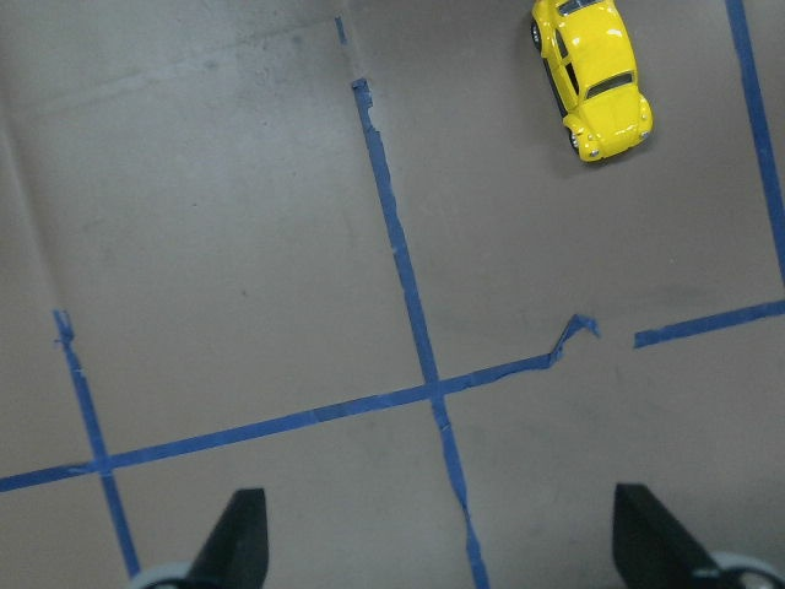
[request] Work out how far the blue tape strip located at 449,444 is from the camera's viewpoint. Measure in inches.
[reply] approx. 15.3 inches
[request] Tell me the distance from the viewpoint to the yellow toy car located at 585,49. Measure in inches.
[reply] approx. 13.2 inches
